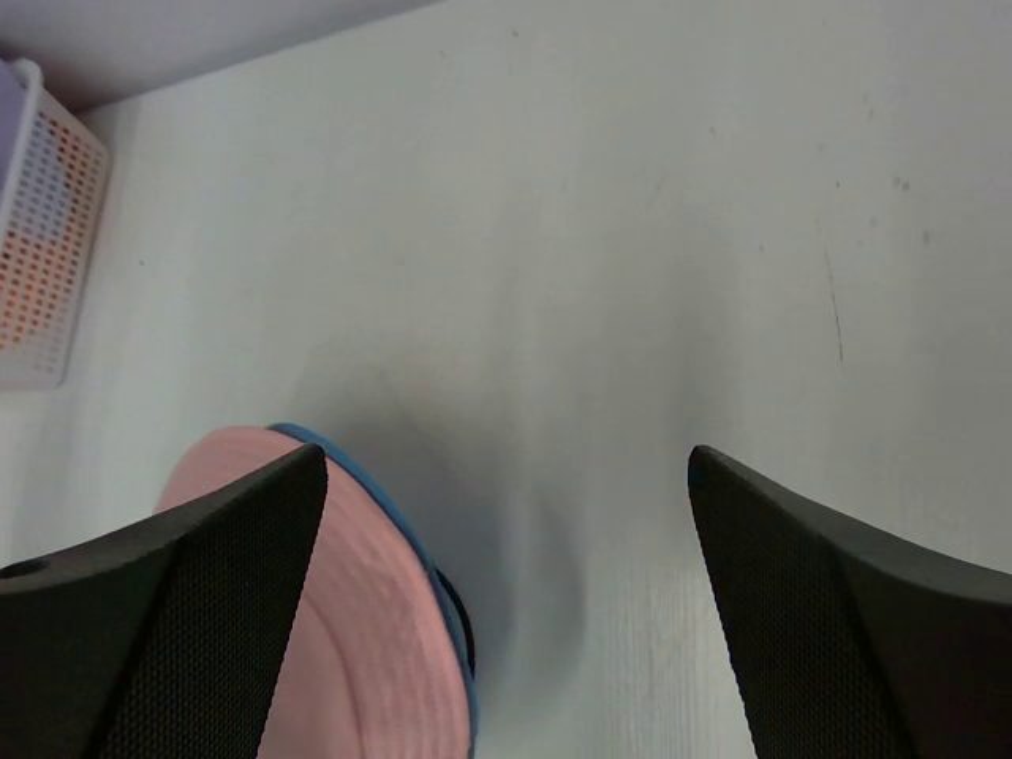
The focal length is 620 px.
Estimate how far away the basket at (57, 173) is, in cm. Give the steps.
True size ~ 28.3 cm
Edges: (39, 387), (60, 107)
Apparent size = sqrt((60 - 39)**2 + (387 - 107)**2) = 281 px
Distance = focal length * true size / apparent size = 620 * 28.3 / 281 = 62.4 cm
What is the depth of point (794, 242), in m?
0.38
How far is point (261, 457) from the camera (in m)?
0.31
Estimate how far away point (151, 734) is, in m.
0.08
